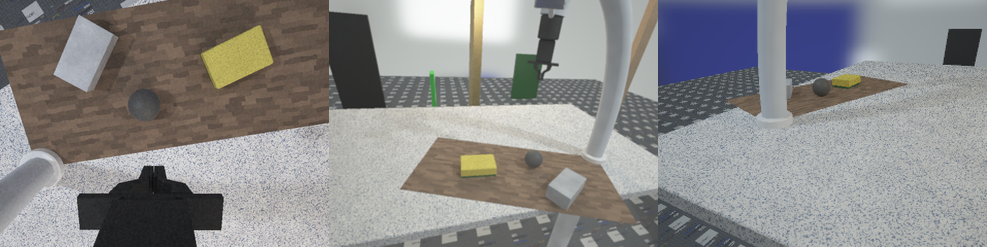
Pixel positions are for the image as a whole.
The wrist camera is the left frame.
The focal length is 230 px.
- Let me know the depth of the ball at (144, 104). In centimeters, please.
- 41.7 cm
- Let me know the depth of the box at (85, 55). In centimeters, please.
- 41.1 cm
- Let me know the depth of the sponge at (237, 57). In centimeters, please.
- 42.4 cm
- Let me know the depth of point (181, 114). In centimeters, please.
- 48.6 cm
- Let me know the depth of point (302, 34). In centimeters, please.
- 44.8 cm
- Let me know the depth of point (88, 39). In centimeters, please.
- 40.5 cm
